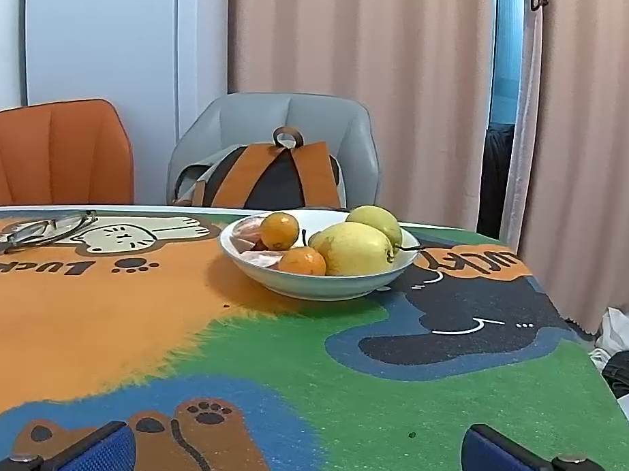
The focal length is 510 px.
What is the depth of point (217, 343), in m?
0.401
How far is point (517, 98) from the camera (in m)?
1.627
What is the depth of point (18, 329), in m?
0.408
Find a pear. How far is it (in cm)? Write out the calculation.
Pixel: (356, 250)
Edges: (316, 249), (392, 247)
Apparent span = √((392 - 316)² + (249 - 247)²) = 76 px
Real span ≈ 7.0 cm
Distance from the camera = focal length · real span / apparent span = 510 · 7.0 / 76 = 47.0 cm
